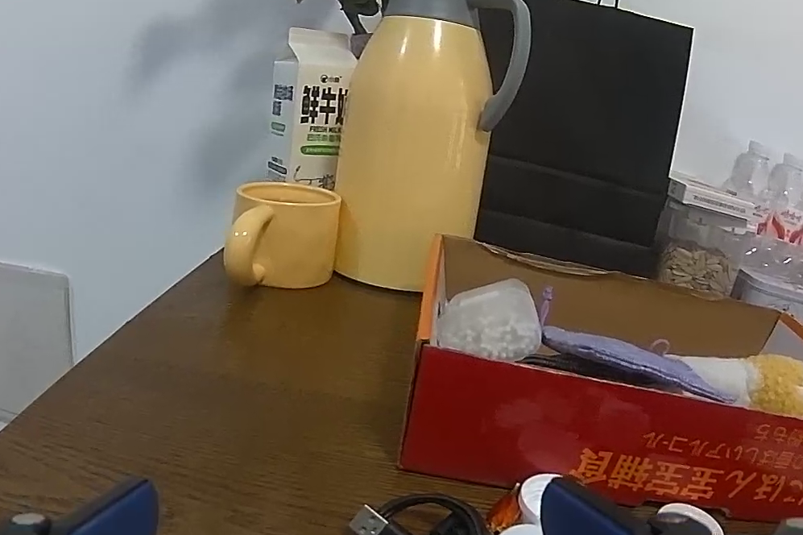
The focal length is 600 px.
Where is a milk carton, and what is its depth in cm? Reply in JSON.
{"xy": [312, 77], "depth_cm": 56.6}
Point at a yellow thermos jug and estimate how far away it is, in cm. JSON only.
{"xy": [424, 106], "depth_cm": 48.6}
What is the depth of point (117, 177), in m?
0.829
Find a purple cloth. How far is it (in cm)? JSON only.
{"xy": [670, 372], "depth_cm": 28.5}
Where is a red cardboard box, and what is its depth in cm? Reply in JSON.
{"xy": [496, 423], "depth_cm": 27.5}
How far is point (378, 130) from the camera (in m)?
0.504
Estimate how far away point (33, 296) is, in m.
0.925
